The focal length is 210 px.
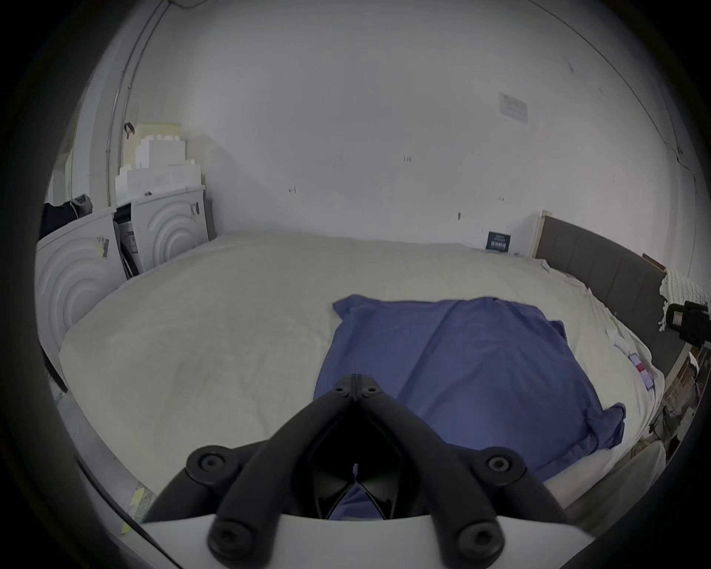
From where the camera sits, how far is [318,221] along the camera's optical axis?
46.56 inches

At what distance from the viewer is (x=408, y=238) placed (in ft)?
3.86

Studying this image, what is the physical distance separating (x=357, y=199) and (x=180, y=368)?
1.09 meters

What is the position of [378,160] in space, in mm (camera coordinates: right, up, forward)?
(121, 670, 1002)

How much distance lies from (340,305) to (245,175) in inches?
45.30

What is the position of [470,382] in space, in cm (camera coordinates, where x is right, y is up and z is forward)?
(19.9, -16.9, 30.5)

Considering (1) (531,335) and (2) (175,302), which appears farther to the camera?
(2) (175,302)

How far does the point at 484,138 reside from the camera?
0.86 metres

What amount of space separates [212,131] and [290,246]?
1.09 m

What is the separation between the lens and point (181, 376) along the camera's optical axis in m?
0.26

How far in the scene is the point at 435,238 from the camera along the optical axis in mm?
1156

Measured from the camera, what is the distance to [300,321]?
43.9 cm

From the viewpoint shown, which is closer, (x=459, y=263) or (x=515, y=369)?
(x=515, y=369)

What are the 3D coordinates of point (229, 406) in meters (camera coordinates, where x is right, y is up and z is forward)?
(-0.190, -0.182, 0.242)

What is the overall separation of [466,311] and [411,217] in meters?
0.78

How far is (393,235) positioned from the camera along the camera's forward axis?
46.27 inches

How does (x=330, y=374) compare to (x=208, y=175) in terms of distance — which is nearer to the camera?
(x=330, y=374)

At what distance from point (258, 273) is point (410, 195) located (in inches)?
34.63

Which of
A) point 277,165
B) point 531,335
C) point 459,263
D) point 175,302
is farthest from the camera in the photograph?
point 277,165

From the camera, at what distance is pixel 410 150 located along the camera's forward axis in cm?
95.6

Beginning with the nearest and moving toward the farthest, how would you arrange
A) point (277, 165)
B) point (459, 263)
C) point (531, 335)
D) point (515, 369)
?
point (515, 369)
point (531, 335)
point (459, 263)
point (277, 165)

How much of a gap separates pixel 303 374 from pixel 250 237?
0.95 m

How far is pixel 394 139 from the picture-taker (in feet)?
3.08
